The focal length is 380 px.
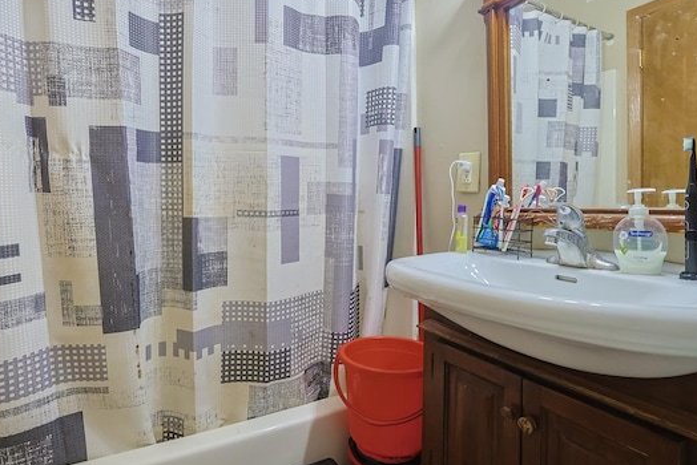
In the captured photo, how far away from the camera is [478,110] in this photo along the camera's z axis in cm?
127

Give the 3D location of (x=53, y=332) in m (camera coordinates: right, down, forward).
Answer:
(-0.75, 0.26, 0.94)

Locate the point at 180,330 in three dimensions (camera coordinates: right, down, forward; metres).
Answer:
(-0.50, 0.29, 1.10)

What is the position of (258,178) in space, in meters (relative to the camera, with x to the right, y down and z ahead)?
(-0.28, -0.17, 1.17)

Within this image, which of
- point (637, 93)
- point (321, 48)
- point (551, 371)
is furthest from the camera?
point (321, 48)

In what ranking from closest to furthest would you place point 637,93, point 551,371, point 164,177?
point 551,371
point 637,93
point 164,177

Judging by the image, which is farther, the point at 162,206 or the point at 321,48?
the point at 321,48

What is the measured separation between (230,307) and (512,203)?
3.03 ft

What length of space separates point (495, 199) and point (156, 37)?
3.53ft

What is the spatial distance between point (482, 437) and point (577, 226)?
0.50 metres

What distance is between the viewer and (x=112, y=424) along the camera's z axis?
1.00m

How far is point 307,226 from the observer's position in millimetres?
1278

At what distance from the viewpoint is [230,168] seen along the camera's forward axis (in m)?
1.14

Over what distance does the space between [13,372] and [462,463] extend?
1.04m

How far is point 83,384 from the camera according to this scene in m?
0.98

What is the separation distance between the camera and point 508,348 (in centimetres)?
72

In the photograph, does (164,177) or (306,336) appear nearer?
(164,177)

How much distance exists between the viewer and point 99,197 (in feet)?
3.11

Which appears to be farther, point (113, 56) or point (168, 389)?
point (168, 389)

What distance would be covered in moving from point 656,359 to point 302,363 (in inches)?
39.9

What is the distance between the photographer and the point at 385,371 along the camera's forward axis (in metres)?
1.05

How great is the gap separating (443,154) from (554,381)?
92cm

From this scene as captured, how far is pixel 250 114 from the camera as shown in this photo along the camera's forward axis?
3.77ft
